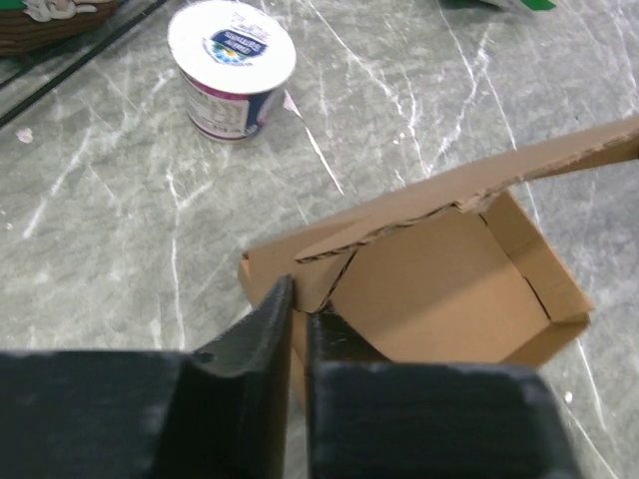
Q1. What's the camera's distance to the surface at (263, 340)? Answer in a sentence.
A1. From where the picture was taken, the surface at (263, 340) is about 8.8 cm away.

Q2. Which object lies further away from the lens, the surface at (179, 238) or the surface at (556, 209)? Answer in a sentence.
A2. Out of the surface at (179, 238) and the surface at (556, 209), the one further from the camera is the surface at (556, 209).

Q3. Estimate the distance that separates the surface at (261, 464) and the surface at (179, 238). Answer in a sentence.
A3. The vector from the surface at (261, 464) to the surface at (179, 238) has a length of 18.4 cm.

Q4. How much distance separates the camera from the surface at (609, 445)? Answer in a sentence.
A4. From the viewpoint of this photo, the surface at (609, 445) is 26.5 cm away.

Q5. I'd like to know which is nearer the camera: the surface at (224, 296) or the surface at (261, 464). Answer in a sentence.
A5. Weighing the surface at (224, 296) against the surface at (261, 464) for camera distance, the nearer is the surface at (261, 464).

Q6. Measure how far the surface at (325, 216) and the surface at (609, 445) are from each other. Answer in a sentence.
A6. The real-world distance between the surface at (325, 216) and the surface at (609, 445) is approximately 25.0 cm.

Q7. distance camera the surface at (325, 216)
Answer in a sentence.
A7. The distance between the lens and the surface at (325, 216) is 27.4 cm.

